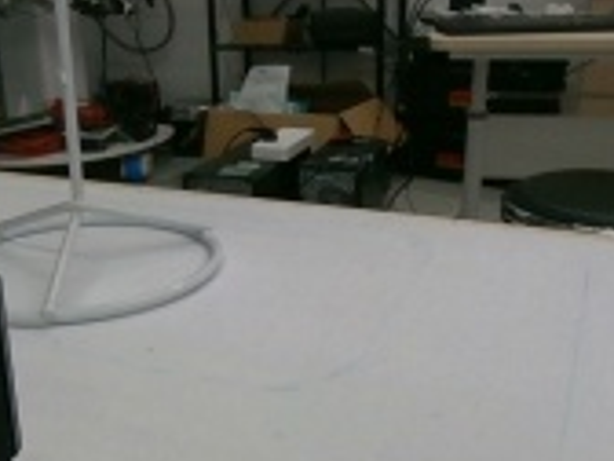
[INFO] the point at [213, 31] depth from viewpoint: 125.4 inches
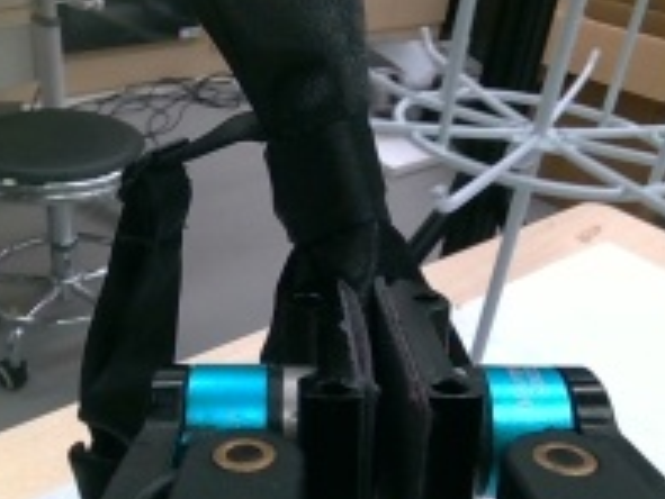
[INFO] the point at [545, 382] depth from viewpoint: 3.4 inches
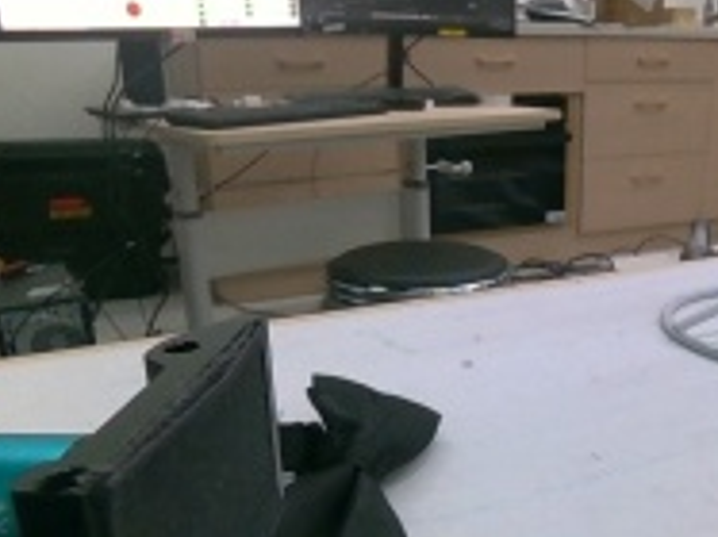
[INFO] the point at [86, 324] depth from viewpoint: 65.3 inches
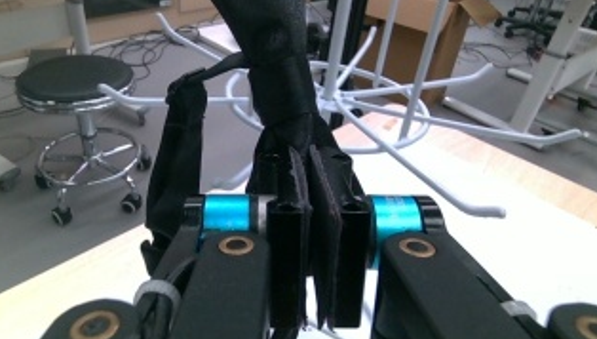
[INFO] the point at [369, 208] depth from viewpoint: 3.4 inches
